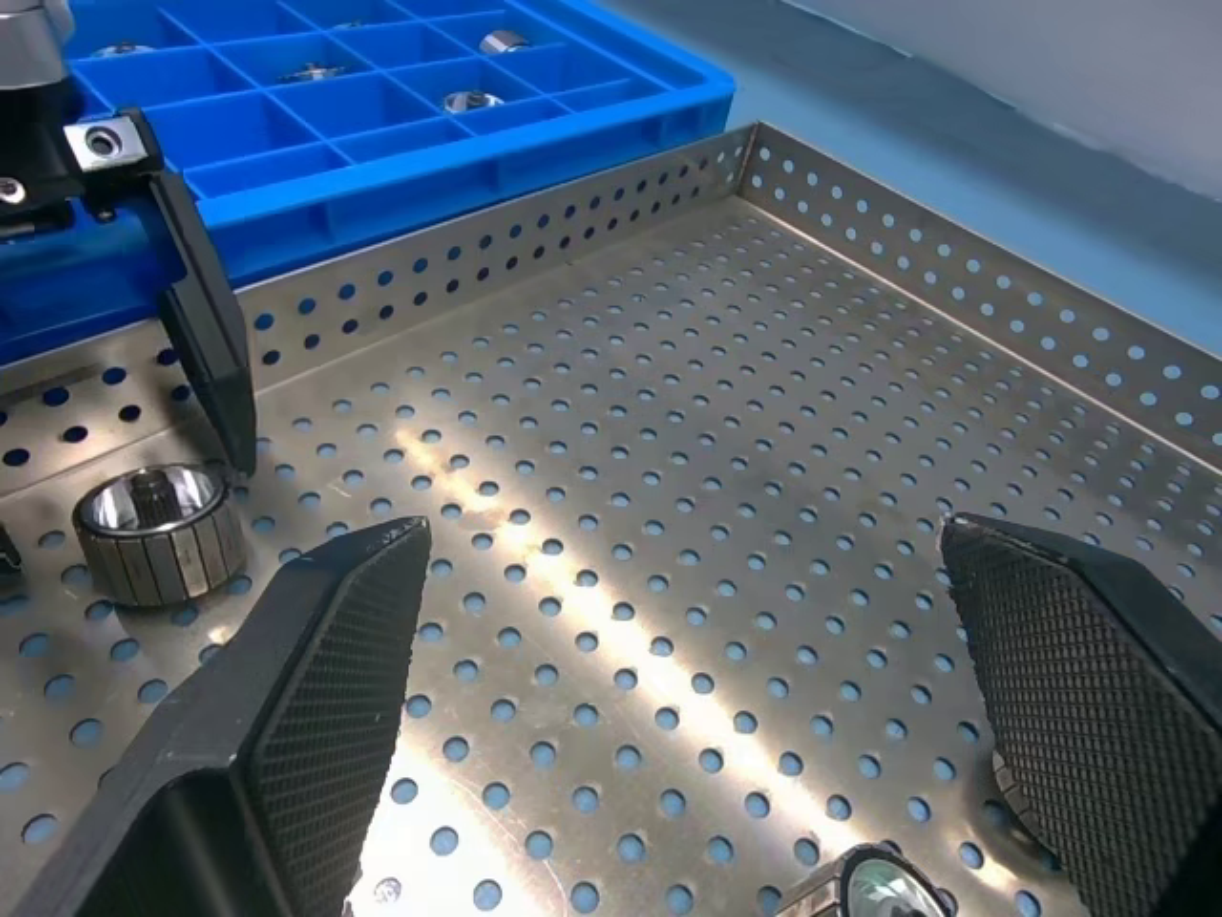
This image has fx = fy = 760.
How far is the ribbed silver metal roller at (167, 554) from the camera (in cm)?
23.3
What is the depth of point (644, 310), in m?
0.380
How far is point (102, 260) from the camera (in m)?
0.252
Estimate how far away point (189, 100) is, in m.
0.361
